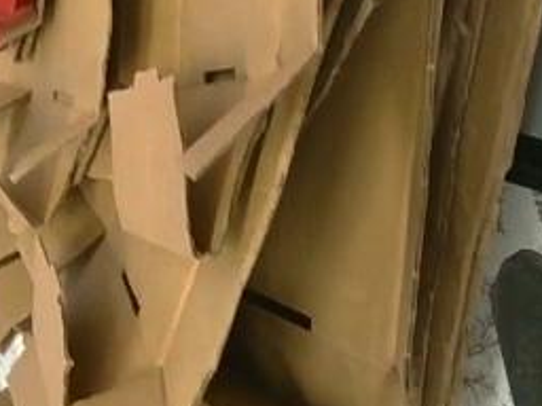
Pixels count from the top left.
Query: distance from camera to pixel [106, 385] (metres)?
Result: Relative to the camera, pixel [106, 385] sits at a depth of 0.308 metres.
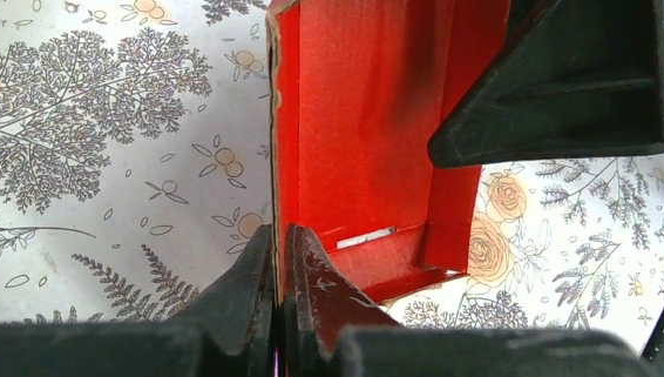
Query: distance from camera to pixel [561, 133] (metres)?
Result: Relative to the camera, pixel [561, 133] sits at a depth of 0.187 metres.
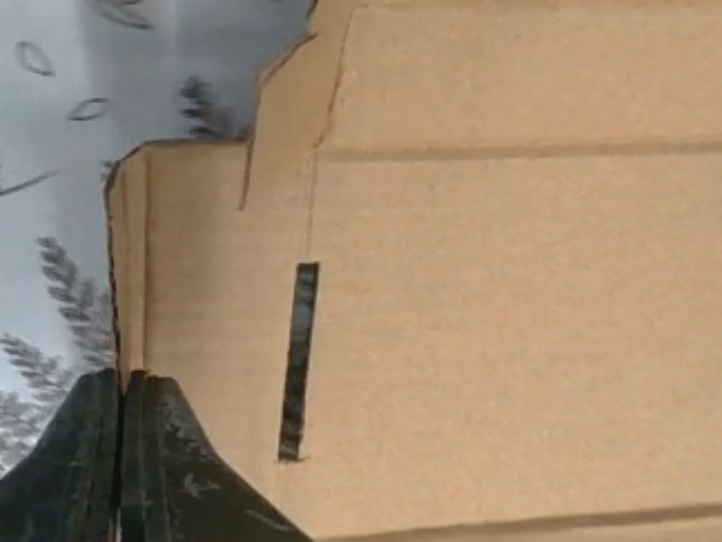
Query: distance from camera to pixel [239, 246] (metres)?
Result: Relative to the camera, pixel [239, 246] sits at a depth of 0.164 metres.
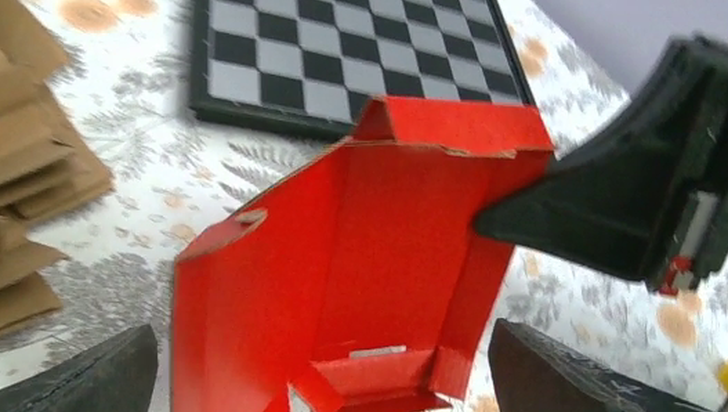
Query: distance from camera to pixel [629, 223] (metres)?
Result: Relative to the camera, pixel [629, 223] sits at a depth of 0.270 metres.
